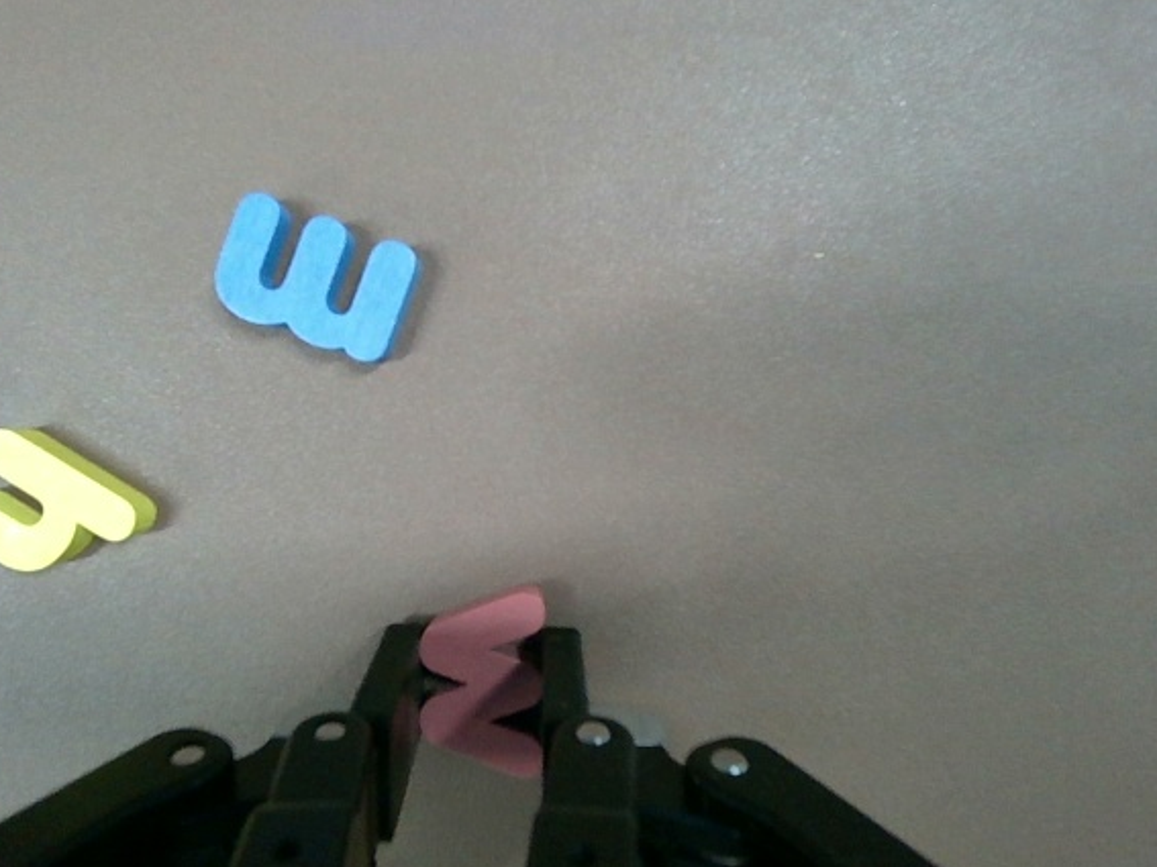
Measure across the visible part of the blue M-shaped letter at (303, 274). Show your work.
Physical size ~ 3.6 cm
Edge pixels: (225, 247), (405, 311)
Size in pixels = sqrt((405 - 225)**2 + (311 - 247)**2) = 191 px
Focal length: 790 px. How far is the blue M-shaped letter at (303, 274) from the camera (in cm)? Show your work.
Depth = focal length * physical size / size in pixels = 790 * 3.6 / 191 = 14.9 cm
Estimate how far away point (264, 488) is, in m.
0.157
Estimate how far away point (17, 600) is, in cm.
15.7
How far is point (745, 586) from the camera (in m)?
0.156
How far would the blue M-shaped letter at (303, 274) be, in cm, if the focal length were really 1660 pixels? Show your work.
Depth = focal length * physical size / size in pixels = 1660 * 3.6 / 191 = 31.3 cm
